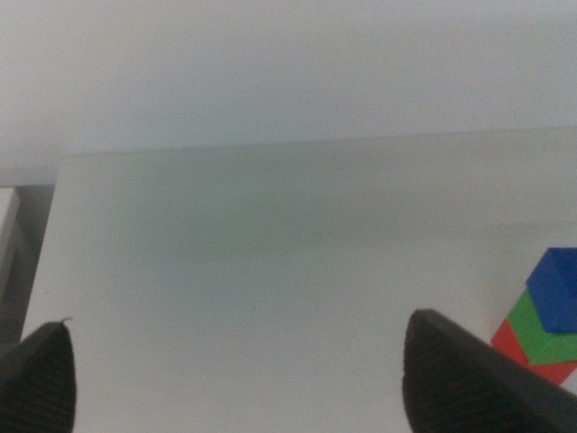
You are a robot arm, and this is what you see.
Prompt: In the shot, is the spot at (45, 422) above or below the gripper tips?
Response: Below

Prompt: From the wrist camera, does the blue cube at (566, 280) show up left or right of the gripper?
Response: Right

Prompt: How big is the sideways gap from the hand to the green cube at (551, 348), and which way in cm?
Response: 27.4 cm to the right

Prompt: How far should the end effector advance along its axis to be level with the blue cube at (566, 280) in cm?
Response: 27.0 cm

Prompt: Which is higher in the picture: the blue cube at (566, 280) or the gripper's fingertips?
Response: The blue cube at (566, 280)

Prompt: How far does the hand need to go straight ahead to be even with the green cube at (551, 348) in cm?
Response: 28.9 cm

